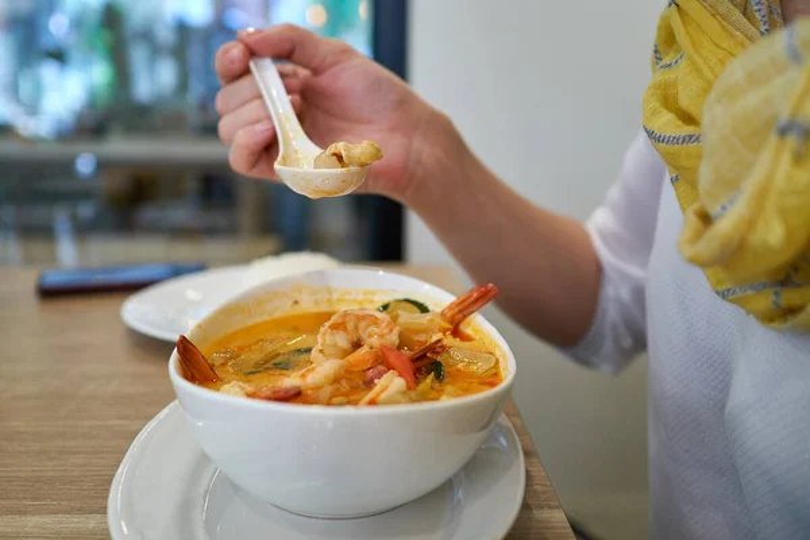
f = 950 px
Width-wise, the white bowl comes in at 14.0 centimeters.
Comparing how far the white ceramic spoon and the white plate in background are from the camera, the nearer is the white ceramic spoon.
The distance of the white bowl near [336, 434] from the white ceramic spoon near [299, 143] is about 25.3 centimeters.
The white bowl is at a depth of 41.1 centimeters.
